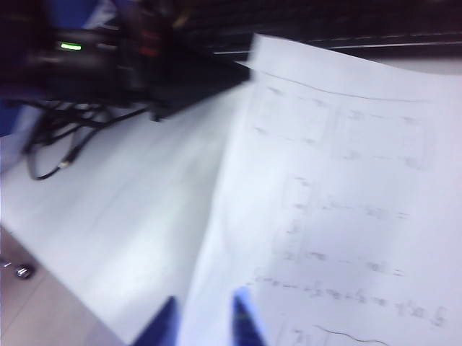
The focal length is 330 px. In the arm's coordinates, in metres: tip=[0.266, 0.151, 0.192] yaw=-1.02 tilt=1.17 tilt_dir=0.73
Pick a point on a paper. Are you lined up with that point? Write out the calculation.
Paper: pixel (336, 215)
Spot straight below the gripper: below the image
Offset right in the image ≈ 0.026 m
Offset up in the image ≈ 0.099 m
Image right, in the arm's axes = (cos(yaw), sin(yaw)) = (cos(-1.02), sin(-1.02)) = (0.523, -0.852)
Image up, in the arm's axes = (-sin(yaw), cos(yaw)) = (0.852, 0.523)
Move = offset right × image right + offset up × image up = 0.026 × (0.523, -0.852) + 0.099 × (0.852, 0.523) = (0.098, 0.030) m
Target = tip + move = (0.266, 0.151) + (0.098, 0.030) = (0.364, 0.181) m
Length of the move = √(0.098² + 0.030²) = 0.102 m
Lined up (within 0.02 m)? 0.102 ≥ 0.02, so no
